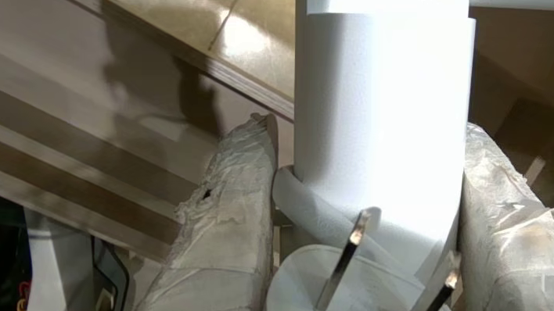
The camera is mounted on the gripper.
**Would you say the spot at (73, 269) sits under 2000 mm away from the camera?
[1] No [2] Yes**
2

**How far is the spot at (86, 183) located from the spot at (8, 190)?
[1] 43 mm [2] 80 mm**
2

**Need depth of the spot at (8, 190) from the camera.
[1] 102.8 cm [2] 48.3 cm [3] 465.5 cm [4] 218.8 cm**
2

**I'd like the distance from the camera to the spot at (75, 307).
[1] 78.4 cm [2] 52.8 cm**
1

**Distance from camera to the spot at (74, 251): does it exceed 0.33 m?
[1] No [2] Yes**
2

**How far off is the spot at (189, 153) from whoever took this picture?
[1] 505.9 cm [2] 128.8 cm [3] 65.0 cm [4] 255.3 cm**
3

